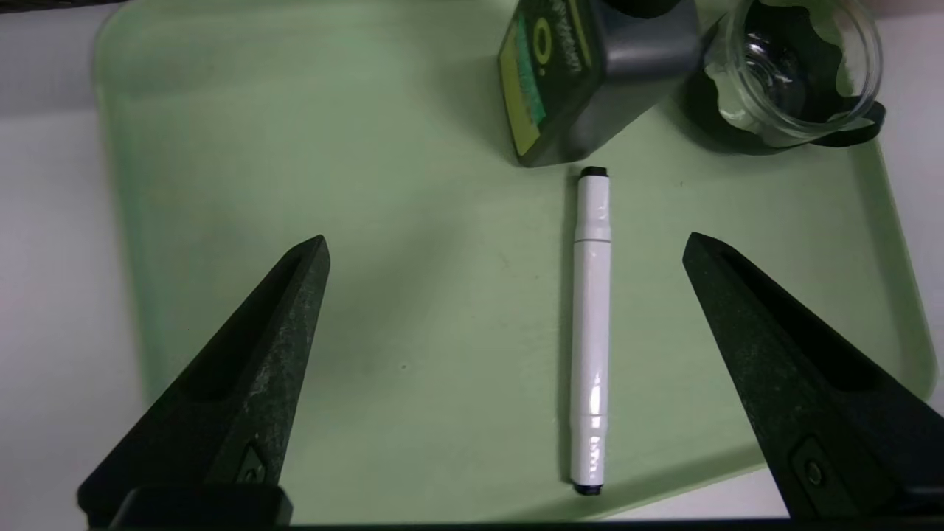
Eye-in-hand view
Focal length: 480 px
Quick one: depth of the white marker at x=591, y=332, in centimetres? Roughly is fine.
22 centimetres
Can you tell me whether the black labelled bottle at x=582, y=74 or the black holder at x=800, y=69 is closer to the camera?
the black labelled bottle
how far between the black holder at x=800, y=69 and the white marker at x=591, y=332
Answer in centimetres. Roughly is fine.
18 centimetres
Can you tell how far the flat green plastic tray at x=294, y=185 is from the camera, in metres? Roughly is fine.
0.22 metres
